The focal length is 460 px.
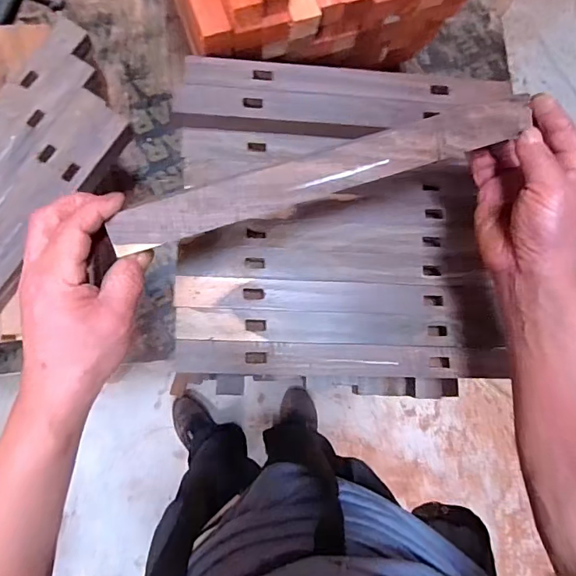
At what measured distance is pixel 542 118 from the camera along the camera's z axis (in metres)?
0.356

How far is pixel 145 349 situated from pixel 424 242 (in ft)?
1.229

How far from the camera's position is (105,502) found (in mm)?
1249

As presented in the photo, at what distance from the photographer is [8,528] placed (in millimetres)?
283

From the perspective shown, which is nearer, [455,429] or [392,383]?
[392,383]

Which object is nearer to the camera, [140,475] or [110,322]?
[110,322]

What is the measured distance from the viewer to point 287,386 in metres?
1.309

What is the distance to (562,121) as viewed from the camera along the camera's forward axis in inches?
13.78

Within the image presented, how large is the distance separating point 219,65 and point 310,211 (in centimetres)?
16.5

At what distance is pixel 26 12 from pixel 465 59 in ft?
2.102

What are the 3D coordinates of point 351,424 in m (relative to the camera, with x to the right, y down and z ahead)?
(0.179, 0.382, 1.318)

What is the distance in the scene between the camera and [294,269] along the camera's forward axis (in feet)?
1.491

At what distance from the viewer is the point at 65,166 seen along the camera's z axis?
17.26 inches

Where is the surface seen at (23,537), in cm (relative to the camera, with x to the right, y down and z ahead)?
(-16.3, 15.4, 28.9)

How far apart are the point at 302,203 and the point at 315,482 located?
0.258 m

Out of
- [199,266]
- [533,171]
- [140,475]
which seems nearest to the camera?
[533,171]

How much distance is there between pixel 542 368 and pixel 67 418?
340 millimetres

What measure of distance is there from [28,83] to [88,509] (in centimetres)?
115.8

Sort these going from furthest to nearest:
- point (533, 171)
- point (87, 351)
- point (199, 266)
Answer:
point (199, 266) > point (533, 171) > point (87, 351)

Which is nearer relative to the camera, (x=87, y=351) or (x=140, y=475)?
(x=87, y=351)

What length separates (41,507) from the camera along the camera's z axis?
0.298m

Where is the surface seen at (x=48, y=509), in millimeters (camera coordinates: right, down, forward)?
(-156, 143, 303)

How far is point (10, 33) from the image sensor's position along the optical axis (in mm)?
475
